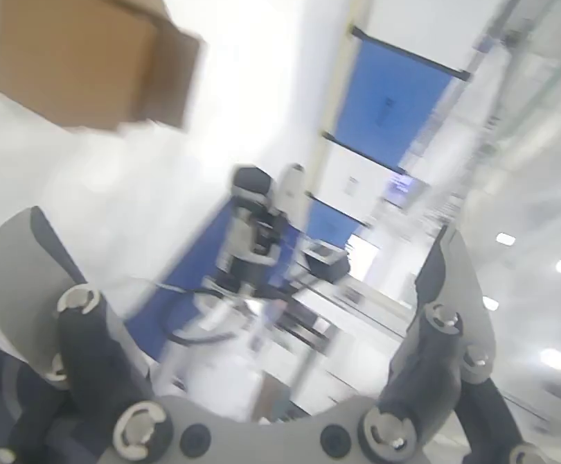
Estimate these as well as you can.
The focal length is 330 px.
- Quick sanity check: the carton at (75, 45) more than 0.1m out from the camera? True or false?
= true
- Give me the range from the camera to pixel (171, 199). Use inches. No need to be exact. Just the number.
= 21
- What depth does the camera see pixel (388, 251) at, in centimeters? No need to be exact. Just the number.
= 702
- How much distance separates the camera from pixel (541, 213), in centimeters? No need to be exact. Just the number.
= 520
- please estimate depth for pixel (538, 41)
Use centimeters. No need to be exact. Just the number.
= 464
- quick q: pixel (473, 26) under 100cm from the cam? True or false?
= false
